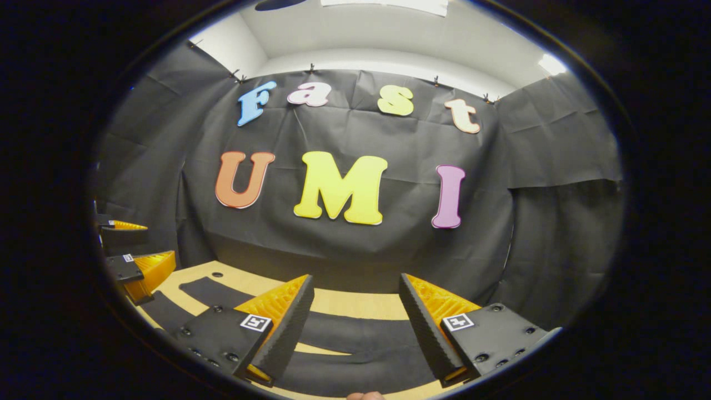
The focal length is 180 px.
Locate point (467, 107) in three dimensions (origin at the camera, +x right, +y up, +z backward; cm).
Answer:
(65.0, 64.1, -74.1)

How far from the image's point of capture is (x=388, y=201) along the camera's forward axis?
68.4 centimetres

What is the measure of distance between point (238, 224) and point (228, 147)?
1.345 feet

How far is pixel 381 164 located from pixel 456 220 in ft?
1.422

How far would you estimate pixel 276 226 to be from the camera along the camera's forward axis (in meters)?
0.652

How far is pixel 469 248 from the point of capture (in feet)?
2.367

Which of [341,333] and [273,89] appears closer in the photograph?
[341,333]

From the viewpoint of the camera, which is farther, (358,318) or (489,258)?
(489,258)

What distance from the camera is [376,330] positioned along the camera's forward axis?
39.7 centimetres

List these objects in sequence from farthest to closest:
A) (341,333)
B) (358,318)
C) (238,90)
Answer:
(238,90), (358,318), (341,333)

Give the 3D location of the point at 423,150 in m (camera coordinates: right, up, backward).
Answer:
(0.294, 0.266, -0.710)

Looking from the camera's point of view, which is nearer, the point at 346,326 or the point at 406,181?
the point at 346,326

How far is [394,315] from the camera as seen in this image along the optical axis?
1.645 feet

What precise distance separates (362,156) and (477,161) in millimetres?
593

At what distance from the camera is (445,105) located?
0.743 m

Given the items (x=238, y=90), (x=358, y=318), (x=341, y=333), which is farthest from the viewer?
(x=238, y=90)

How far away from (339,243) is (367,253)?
0.118m

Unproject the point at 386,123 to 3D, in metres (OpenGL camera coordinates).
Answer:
(0.136, 0.407, -0.712)

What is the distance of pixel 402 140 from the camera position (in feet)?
2.318

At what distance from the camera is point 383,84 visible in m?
0.742

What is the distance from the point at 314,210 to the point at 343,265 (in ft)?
0.895

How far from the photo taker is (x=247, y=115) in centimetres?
66.3

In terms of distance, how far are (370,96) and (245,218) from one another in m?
0.854
